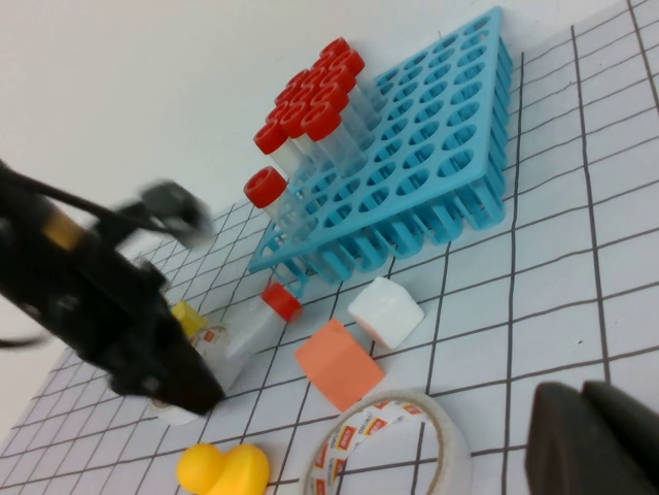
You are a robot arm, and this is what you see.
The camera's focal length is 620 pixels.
Question: Tell me if the spot at pixel (229, 324) is farther away than the spot at pixel (46, 151).
Answer: no

Question: Tell me if the spot at pixel (18, 254) is farther away than the spot at pixel (322, 212).
Answer: no

Question: Tell me if the spot at pixel (176, 272) is farther away than the spot at pixel (33, 240).
Answer: yes

Question: Now find how far the spot at pixel (46, 151) is from the spot at pixel (176, 272). No need to be exact.
Answer: about 27 cm

Question: how far away is the spot at pixel (512, 454) from the camera in this shot
No need to be exact.
Answer: about 30 cm

Question: What's the spatial distance between the spot at pixel (322, 212) and the spot at pixel (33, 240)? No need to be exact.
Answer: about 22 cm

